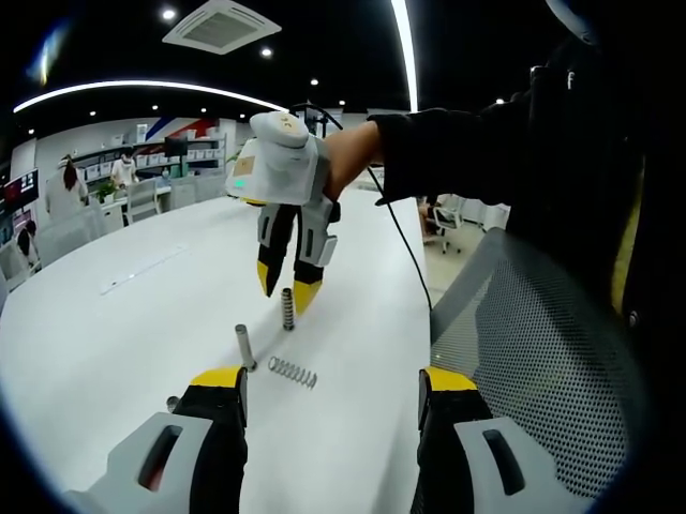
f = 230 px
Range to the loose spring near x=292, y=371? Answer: around 22.2 centimetres
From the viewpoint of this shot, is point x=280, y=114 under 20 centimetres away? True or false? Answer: true
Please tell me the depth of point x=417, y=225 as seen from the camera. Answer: around 87.4 centimetres
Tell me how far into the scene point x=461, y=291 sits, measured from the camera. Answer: around 29.3 centimetres
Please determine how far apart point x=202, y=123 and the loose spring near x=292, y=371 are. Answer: around 669.3 centimetres
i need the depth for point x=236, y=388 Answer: around 8.2 centimetres
